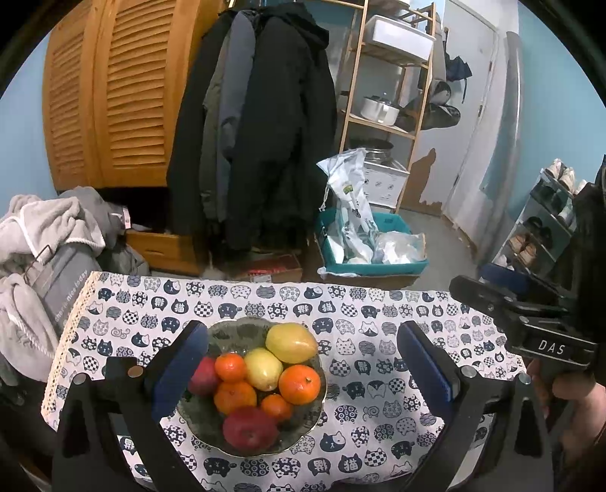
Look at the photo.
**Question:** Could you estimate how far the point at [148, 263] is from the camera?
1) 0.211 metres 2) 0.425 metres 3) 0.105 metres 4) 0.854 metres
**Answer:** 4

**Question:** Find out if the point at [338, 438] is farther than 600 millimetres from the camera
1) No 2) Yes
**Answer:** 1

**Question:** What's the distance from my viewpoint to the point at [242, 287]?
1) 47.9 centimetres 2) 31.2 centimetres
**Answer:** 1

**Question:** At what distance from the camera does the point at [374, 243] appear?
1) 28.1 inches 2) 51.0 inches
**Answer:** 1

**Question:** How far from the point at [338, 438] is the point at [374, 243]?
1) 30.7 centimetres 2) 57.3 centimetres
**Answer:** 2

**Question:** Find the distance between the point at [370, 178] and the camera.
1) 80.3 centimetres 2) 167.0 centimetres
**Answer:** 1

